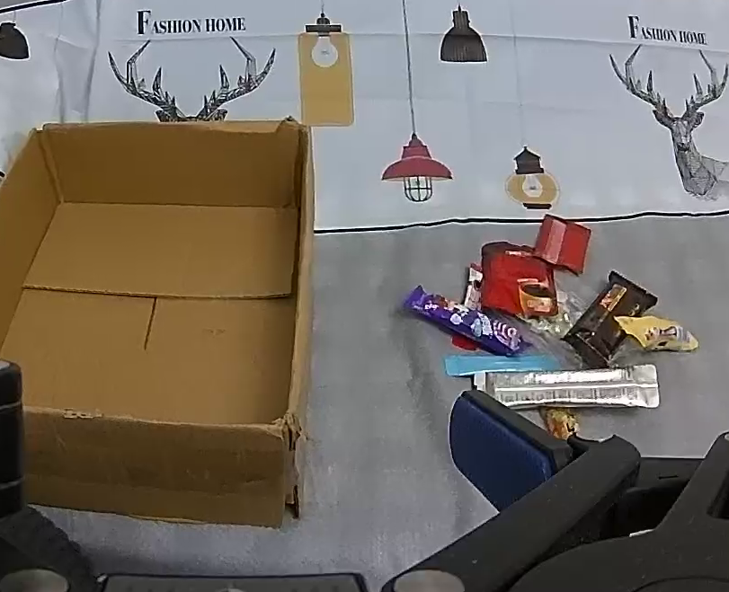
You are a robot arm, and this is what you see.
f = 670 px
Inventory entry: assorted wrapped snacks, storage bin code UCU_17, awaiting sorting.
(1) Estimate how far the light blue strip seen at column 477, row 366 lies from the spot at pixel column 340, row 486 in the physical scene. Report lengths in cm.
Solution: 16.6 cm
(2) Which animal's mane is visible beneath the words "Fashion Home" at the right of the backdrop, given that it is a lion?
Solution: It is an antlered deer, not a lion.
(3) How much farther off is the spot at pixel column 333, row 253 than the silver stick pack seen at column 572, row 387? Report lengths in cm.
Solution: 13.1 cm
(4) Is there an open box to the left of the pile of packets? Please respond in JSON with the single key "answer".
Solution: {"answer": "yes"}
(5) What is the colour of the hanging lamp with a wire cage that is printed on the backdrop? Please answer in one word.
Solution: Red
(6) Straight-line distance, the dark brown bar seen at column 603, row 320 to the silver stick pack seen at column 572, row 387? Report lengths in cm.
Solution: 7.9 cm
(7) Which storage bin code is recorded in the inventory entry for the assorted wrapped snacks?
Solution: The recorded storage bin code is UCU_17.
